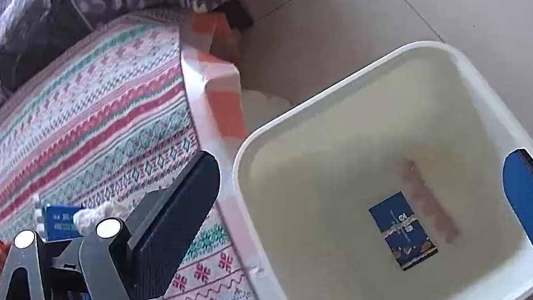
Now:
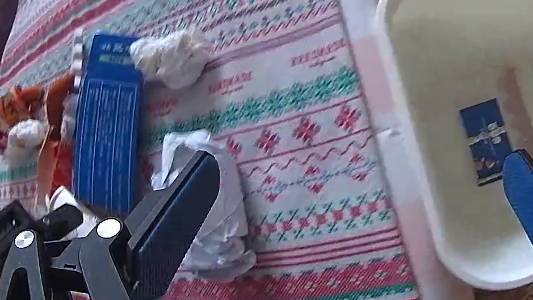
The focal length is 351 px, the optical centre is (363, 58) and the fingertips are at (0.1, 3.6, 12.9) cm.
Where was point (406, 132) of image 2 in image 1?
[267, 268]
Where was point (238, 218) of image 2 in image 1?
out of view
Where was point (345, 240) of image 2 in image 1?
out of view
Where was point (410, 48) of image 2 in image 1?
[281, 188]
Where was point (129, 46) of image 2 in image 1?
[72, 216]
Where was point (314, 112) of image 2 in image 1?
[204, 259]
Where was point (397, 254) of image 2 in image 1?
out of view
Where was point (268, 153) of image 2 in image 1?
[182, 290]
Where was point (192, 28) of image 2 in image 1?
[113, 199]
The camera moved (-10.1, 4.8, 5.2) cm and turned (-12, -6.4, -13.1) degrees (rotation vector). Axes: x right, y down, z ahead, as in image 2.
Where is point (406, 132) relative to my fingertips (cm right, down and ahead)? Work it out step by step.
Same point in image 1: (267, 268)
Lens distortion: too large to triangulate
Depth ≈ 20.6 cm
Right of the camera ≈ 2.6 cm
Down from the camera ≈ 4.5 cm
From the fingertips = (right, down, depth) − fingertips = (2.6, 4.5, 20.6) − (0.1, 3.6, 12.9) = (2.5, 0.9, 7.7) cm
If I closed now, would that point be between the fingertips? no
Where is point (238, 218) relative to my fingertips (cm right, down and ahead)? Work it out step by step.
Same point in image 1: out of view, so can't triangulate
Depth ≈ 18.9 cm
Right of the camera ≈ -7.6 cm
Down from the camera ≈ 9.8 cm
From the fingertips = (right, down, depth) − fingertips = (-7.6, 9.8, 18.9) − (0.1, 3.6, 12.9) = (-7.7, 6.2, 6.0) cm
If I closed now, would that point be between the fingertips? no
